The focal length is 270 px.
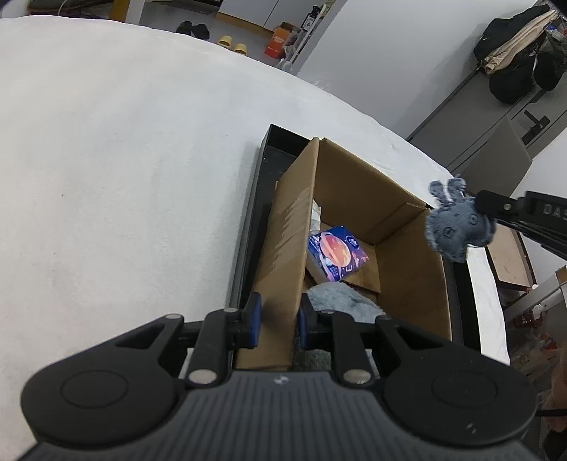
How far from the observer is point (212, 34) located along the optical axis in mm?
1564

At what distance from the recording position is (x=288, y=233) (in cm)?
18.1

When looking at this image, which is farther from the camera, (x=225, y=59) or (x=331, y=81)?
(x=331, y=81)

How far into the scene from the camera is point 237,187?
0.957 ft

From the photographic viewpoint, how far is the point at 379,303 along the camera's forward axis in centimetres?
27.9

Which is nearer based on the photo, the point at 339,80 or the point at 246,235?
the point at 246,235

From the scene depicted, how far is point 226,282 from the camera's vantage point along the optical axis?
0.750ft

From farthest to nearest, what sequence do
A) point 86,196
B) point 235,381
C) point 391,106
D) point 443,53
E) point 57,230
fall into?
point 391,106, point 443,53, point 86,196, point 57,230, point 235,381

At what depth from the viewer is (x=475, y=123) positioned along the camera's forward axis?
1098mm

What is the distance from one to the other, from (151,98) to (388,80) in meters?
1.51

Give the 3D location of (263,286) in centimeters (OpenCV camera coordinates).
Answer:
(-1.2, 3.4, 17.9)

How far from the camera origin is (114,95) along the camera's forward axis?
0.28 m

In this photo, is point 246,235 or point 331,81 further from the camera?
point 331,81

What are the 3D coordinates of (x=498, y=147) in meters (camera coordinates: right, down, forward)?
(0.791, -0.324, 0.674)

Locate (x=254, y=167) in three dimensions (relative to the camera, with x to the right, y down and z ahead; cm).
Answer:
(-3.3, -8.6, 32.1)

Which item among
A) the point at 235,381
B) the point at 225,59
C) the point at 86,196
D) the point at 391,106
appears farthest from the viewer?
the point at 391,106

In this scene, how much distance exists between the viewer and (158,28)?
133.3 cm

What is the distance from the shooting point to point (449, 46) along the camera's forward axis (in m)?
1.01

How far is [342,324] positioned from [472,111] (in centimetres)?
169.7

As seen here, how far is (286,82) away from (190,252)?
0.46 m

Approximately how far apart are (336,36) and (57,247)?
1.54 m

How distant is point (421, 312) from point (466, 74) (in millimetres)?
1776

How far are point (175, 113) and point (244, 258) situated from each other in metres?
0.23
